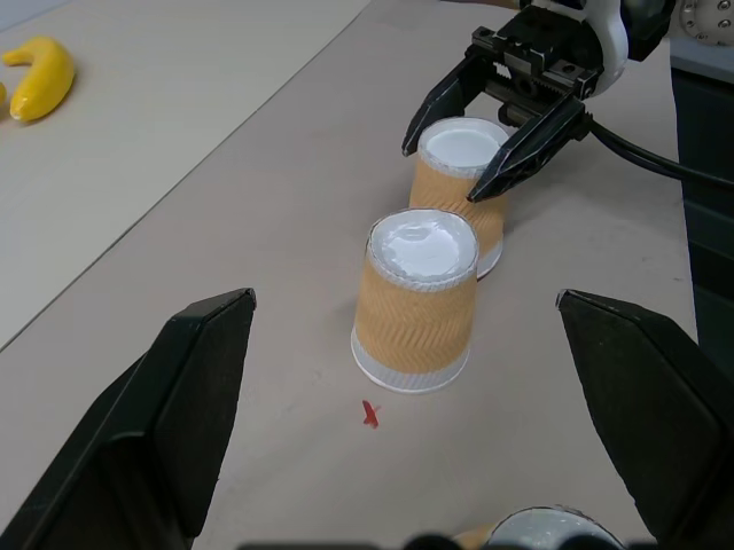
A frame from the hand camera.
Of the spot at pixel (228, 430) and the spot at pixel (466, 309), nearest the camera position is the spot at pixel (228, 430).
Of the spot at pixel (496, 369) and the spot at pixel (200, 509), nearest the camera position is the spot at pixel (200, 509).
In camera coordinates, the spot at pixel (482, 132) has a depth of 25 centimetres.
